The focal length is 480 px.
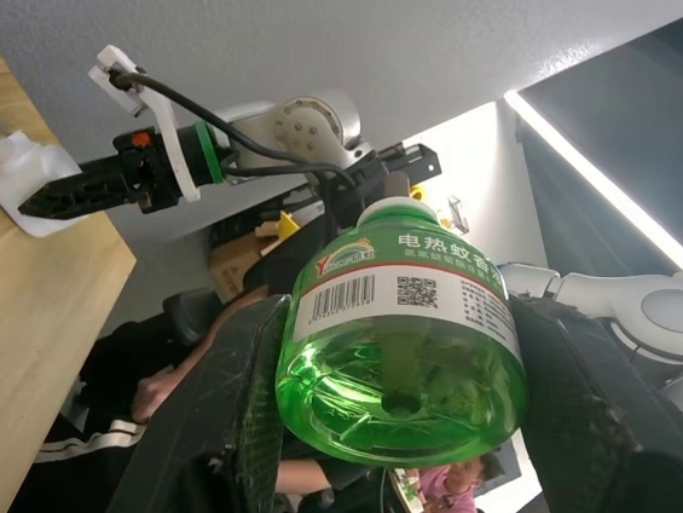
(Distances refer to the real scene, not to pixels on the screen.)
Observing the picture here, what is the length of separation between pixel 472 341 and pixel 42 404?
0.32 m

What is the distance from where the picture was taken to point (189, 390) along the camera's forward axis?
6.7 centimetres

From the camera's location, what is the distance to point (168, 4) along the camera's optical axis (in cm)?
54.8

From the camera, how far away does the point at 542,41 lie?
829mm

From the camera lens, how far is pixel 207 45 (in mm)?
596

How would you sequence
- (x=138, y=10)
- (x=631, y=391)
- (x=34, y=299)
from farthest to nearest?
(x=138, y=10) > (x=34, y=299) > (x=631, y=391)

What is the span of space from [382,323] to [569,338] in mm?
29

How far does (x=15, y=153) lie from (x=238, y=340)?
13.68 inches

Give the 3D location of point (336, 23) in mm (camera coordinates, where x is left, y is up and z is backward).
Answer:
(7, 311, -641)

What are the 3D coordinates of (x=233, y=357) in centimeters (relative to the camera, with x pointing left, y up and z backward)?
(1.6, -1.5, -7.2)

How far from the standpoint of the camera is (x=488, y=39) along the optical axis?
776mm

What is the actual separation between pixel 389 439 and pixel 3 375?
29.1 cm

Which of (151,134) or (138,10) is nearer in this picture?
(151,134)

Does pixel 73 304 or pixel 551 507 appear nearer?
pixel 551 507

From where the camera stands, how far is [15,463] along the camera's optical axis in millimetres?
264

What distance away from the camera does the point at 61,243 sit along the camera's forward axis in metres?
0.39

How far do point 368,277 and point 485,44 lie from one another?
821mm

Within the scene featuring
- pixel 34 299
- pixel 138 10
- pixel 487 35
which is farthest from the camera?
pixel 487 35

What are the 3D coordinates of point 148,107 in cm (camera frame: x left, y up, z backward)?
(13.7, 10.5, -34.1)

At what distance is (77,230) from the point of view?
0.42m

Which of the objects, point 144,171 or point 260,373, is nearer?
point 260,373

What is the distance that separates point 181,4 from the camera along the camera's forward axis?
1.804ft
